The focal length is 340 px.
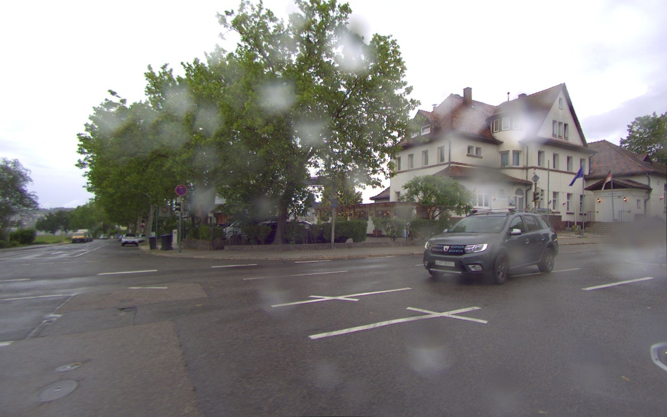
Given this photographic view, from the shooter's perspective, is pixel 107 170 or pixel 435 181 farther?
pixel 107 170

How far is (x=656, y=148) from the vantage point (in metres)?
39.6

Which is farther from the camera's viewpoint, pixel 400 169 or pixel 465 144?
pixel 400 169

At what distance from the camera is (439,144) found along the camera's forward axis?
3110 cm

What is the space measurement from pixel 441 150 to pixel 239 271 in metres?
26.0

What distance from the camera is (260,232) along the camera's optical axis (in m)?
17.5

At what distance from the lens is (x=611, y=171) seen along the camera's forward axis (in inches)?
1279

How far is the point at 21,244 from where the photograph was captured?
41.1 metres

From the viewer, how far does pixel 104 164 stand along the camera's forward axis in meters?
19.3

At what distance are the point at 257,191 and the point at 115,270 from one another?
860cm

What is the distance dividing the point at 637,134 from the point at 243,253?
4871 cm

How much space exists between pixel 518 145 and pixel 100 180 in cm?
3302

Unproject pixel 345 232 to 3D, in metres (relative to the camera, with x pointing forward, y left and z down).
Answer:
(17.27, -0.49, 1.02)

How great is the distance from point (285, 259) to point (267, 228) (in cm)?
516

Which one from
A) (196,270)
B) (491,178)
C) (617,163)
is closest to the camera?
(196,270)

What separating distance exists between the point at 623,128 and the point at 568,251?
4335cm

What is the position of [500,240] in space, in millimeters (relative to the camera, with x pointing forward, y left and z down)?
(7416, -3572, 610)

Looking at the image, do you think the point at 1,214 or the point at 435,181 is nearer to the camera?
the point at 435,181

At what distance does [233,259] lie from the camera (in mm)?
13016

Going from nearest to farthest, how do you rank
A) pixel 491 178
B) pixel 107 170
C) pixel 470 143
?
pixel 107 170 < pixel 491 178 < pixel 470 143

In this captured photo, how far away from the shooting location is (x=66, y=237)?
6885 centimetres

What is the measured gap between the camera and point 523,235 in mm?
8009

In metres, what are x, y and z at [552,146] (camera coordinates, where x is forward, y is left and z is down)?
(32.50, -20.59, -5.93)
